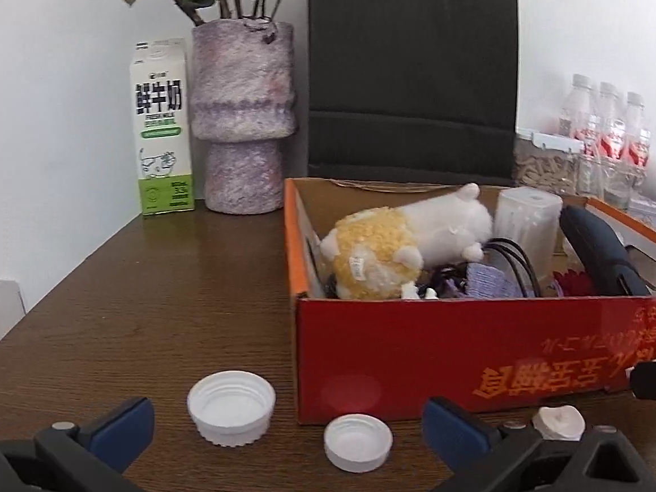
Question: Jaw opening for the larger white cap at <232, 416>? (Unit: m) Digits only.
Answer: 0.041

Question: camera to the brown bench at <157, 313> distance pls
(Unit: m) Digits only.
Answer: 0.302

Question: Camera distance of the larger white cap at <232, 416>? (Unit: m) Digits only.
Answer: 0.186

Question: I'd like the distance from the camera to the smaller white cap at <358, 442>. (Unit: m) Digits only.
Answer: 0.179

